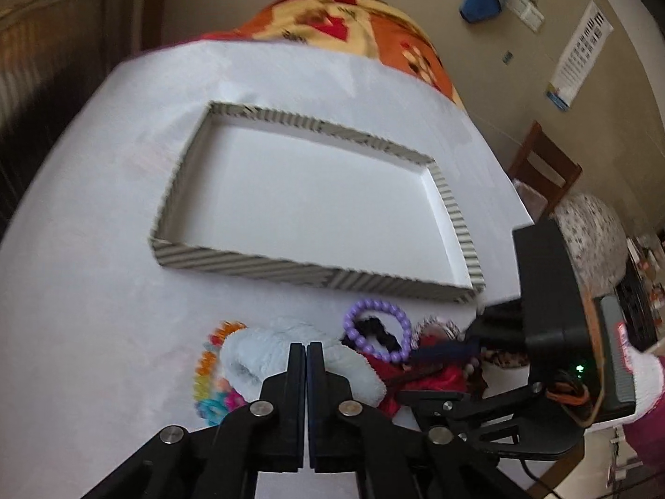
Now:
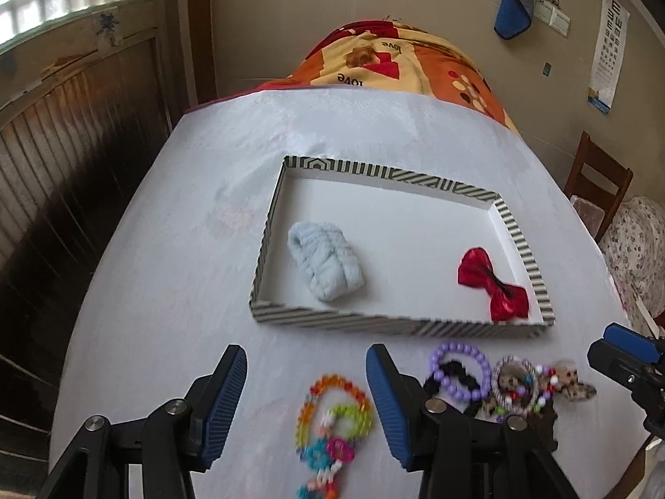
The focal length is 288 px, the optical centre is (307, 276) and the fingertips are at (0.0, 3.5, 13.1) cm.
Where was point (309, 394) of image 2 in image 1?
[209, 343]
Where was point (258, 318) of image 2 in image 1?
[161, 261]
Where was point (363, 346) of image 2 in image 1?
[269, 293]
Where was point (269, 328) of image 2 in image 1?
[172, 272]
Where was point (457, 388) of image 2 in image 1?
[375, 348]
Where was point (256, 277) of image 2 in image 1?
[162, 217]
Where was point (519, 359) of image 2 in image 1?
[442, 321]
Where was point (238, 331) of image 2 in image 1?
[140, 275]
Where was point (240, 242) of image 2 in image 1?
[154, 185]
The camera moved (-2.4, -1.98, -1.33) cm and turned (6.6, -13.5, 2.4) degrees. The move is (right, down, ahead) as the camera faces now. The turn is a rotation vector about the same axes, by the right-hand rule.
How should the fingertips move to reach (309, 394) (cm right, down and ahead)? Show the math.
Match in image 1: (209, 343)
Lens distortion: too large to triangulate
Depth ≈ 22.0 cm
Right of the camera ≈ 0.2 cm
Down from the camera ≈ 9.6 cm
Offset = (right, down, depth) − fingertips = (0.2, 9.6, 22.0) − (0.0, 3.5, 13.1) = (0.2, 6.1, 8.9) cm
Between the fingers? no
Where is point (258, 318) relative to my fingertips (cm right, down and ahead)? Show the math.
Match in image 1: (161, 261)
Lens distortion: too large to triangulate
Depth ≈ 25.1 cm
Right of the camera = (x − centre x) × depth ÷ focal length = (258 − 307) × 25.1 ÷ 288 = -4.3 cm
Down from the camera = (y − centre y) × depth ÷ focal length = (318 − 276) × 25.1 ÷ 288 = 3.7 cm
Offset = (right, down, depth) − fingertips = (-4.3, 3.7, 25.1) − (0.0, 3.5, 13.1) = (-4.3, 0.2, 12.0) cm
Between the fingers? no
